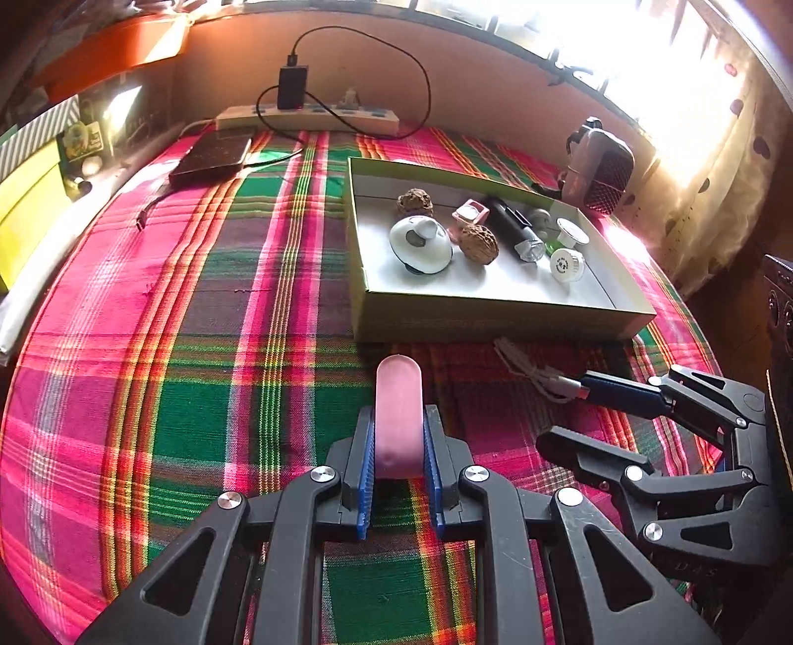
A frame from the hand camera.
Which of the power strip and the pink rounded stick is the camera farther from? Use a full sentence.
Between the power strip and the pink rounded stick, the more distant from the lens is the power strip.
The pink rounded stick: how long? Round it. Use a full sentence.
At full length, the pink rounded stick measures close to 0.05 meters.
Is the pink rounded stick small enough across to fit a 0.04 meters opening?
yes
